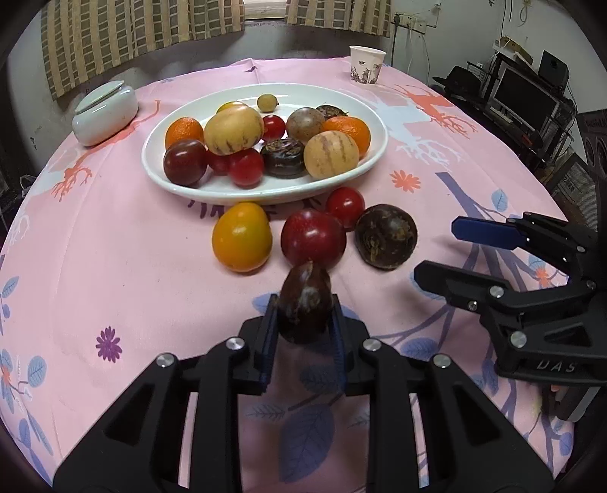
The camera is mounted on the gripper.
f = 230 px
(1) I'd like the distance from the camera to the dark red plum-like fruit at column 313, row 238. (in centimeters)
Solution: approximately 12.9 centimeters
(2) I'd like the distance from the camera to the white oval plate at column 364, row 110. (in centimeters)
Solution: approximately 24.2 centimeters
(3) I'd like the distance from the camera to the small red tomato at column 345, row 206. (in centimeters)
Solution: approximately 15.7 centimeters
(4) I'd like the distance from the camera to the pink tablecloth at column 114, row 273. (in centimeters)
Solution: approximately 13.7 centimeters
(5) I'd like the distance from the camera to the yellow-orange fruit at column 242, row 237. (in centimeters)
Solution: approximately 13.0 centimeters
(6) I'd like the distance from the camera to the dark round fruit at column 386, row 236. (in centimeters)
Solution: approximately 13.2 centimeters
